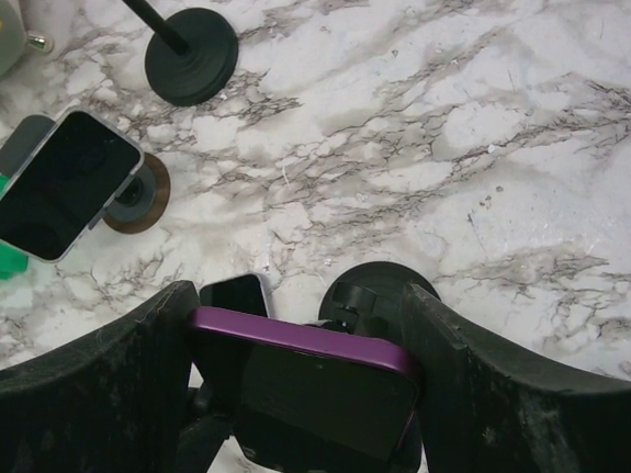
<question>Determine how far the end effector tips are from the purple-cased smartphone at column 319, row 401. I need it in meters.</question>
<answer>I'd put it at 0.036 m.</answer>
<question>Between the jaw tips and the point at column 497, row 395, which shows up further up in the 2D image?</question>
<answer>In the 2D image, the jaw tips appear further up.</answer>
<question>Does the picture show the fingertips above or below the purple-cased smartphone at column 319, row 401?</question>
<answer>The fingertips appear above the purple-cased smartphone at column 319, row 401 in the picture.</answer>
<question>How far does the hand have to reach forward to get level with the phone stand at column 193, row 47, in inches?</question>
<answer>About 14.8 in.</answer>
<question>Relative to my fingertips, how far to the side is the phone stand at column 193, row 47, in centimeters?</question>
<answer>From here, 12.6 cm to the left.</answer>
